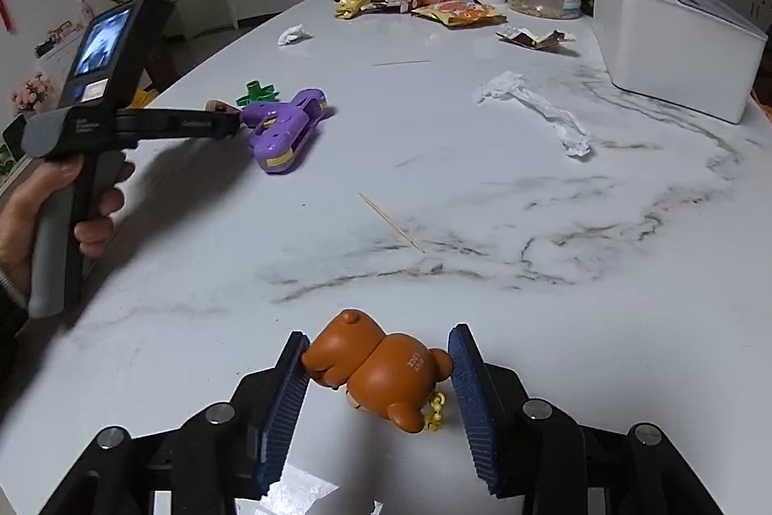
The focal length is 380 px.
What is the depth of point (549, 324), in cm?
16.1
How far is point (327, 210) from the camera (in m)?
0.23
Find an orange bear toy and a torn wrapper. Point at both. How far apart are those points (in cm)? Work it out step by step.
Orange bear toy: at (388, 375), depth ≈ 9.9 cm
Torn wrapper: at (509, 85), depth ≈ 28.7 cm
Difference in the image plane ≈ 20.0 cm
Depth difference = 28.7 - 9.9 = 18.8 cm
Straight-line distance = √(difference in the image plane² + depth difference²) = √(20.0² + 18.8²) = 27.4 cm
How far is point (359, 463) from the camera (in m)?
0.13
